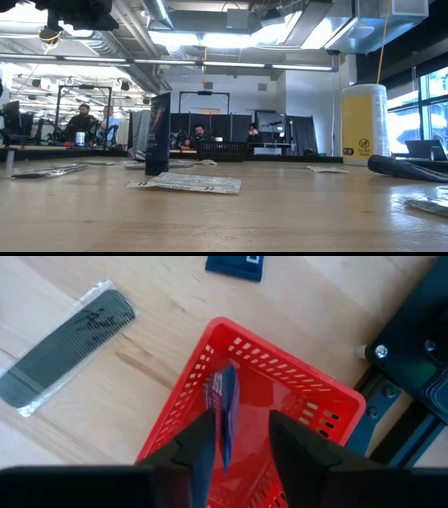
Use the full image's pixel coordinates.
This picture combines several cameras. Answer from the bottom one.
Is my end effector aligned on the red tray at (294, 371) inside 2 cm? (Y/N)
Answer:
N
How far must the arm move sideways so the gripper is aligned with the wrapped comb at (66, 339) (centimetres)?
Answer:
13.7 to the left
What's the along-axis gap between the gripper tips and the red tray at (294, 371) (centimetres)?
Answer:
4.6
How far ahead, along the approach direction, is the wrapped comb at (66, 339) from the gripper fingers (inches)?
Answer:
3.4
